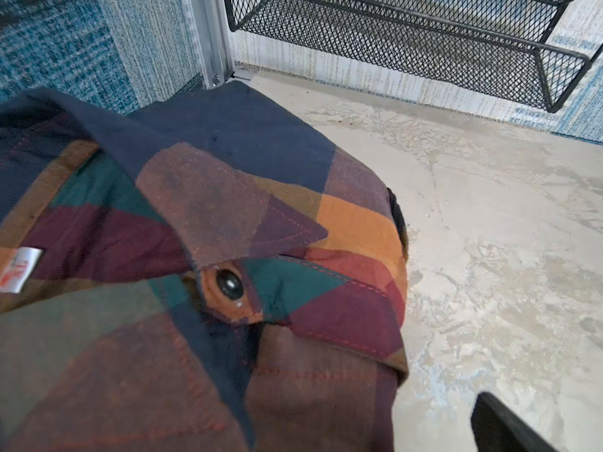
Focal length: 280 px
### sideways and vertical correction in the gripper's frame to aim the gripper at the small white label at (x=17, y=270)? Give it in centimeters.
Aligning the claw with the small white label at (x=17, y=270) in the gripper's frame takes 13.9 cm left and 2.1 cm up.

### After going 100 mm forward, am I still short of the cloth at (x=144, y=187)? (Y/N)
N

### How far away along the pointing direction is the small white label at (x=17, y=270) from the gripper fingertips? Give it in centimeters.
The small white label at (x=17, y=270) is 4.9 cm ahead.

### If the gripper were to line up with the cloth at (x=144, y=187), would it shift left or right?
Left, as far as I can tell.

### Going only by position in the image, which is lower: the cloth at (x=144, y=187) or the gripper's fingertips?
The gripper's fingertips are lower in the image.

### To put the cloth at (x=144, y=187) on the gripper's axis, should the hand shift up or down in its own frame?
For pointing at the cloth at (x=144, y=187), the required vertical shift in gripper coordinates is up.

